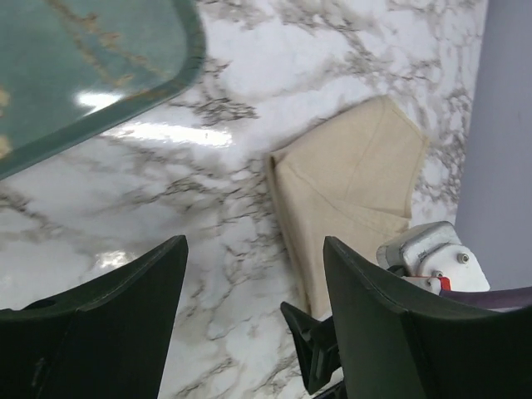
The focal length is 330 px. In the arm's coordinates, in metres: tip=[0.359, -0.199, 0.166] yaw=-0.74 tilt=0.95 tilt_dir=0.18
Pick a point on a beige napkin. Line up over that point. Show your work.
Beige napkin: pixel (342, 182)
Where the gripper would land: (140, 202)
Gap right in the picture ≈ 0.256 m
Gap up in the picture ≈ -0.002 m
Picture right, in the arm's axes = (cos(yaw), sin(yaw)) = (cos(-0.74), sin(-0.74)) = (0.738, -0.674)
Picture up, in the arm's axes = (-sin(yaw), cos(yaw)) = (0.674, 0.738)
Move = gap right × picture right + gap up × picture up = 0.256 × (0.738, -0.674) + (-0.002) × (0.674, 0.738) = (0.188, -0.174) m
Goal = tip + move = (0.359, -0.199) + (0.188, -0.174) = (0.547, -0.373) m
Length of the move = √(0.188² + (-0.174)²) = 0.256 m
Lined up to begin with (within 0.02 m)? 0.256 ≥ 0.02, so no
